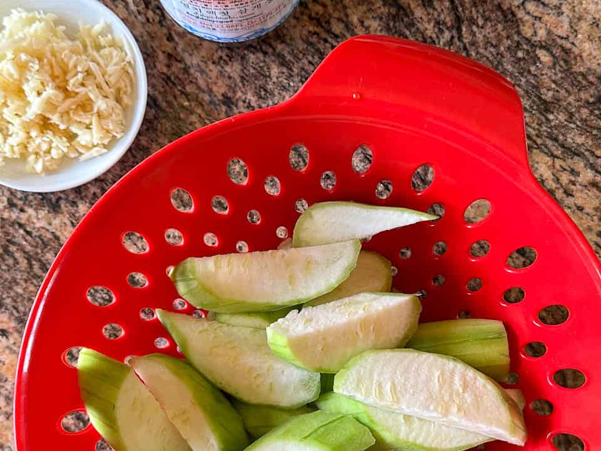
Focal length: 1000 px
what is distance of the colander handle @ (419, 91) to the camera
It's about 395 millimeters away.

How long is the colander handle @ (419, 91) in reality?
I'd guess 82 millimeters.

